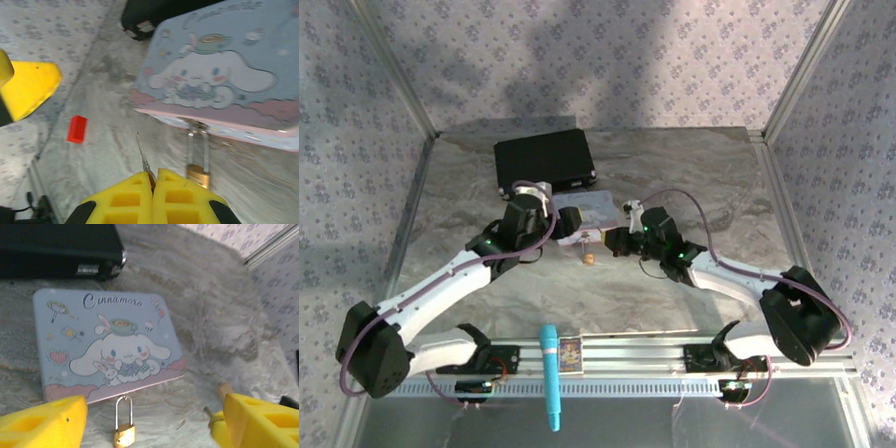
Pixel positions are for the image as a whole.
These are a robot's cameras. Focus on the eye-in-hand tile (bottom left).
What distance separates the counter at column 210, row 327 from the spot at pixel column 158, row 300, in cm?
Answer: 21.3 cm
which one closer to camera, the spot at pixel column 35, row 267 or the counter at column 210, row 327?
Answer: The closer one is the spot at pixel column 35, row 267.
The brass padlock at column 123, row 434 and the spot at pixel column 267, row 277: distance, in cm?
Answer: About 77.7 cm apart.
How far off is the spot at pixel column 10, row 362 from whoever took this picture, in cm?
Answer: It's 22.0 cm away.
